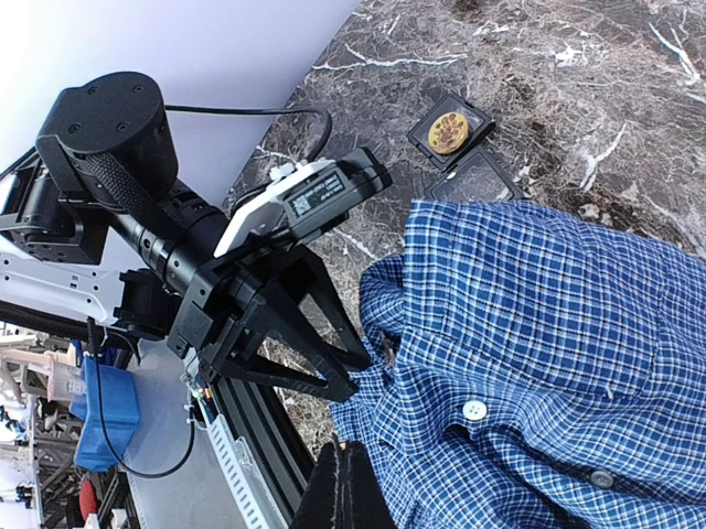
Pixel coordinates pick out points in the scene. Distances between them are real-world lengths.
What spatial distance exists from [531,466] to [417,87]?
0.383 meters

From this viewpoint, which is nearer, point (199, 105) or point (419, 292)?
point (419, 292)

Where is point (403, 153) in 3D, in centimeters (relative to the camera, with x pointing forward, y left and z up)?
(37.8, -6.3, 11.6)

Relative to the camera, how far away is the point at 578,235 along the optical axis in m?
0.148

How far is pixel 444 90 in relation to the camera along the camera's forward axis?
363 millimetres

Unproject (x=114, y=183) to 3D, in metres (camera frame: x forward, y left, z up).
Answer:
(0.163, 0.115, 0.041)

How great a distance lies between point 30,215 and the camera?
0.190 metres

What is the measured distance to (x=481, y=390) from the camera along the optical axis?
17.1 centimetres

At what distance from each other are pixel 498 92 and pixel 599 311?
0.891 ft

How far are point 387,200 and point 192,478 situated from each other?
18.82 inches

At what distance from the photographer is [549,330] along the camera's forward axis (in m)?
0.128

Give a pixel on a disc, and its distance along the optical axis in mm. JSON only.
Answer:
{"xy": [449, 131], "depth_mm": 327}

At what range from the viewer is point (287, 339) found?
0.189 metres

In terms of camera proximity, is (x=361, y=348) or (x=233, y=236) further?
(x=361, y=348)

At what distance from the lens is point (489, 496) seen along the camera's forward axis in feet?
0.487

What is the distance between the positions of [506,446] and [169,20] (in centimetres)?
62.8

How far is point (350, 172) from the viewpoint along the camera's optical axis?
172 mm
